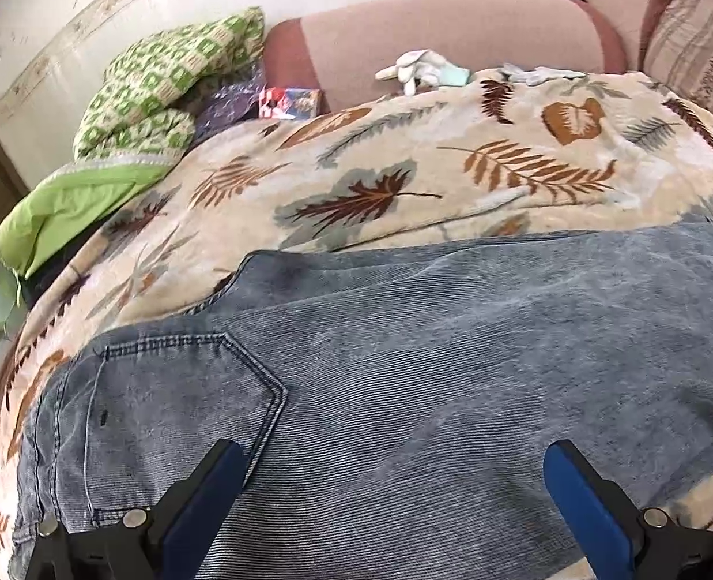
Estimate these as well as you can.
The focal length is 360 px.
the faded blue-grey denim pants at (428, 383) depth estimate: 6.2 inches
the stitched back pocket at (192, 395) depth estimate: 7.0 inches
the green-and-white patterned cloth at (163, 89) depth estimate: 19.8 inches
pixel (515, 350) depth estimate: 6.1 inches
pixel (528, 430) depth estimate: 5.2 inches
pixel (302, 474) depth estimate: 5.7 inches
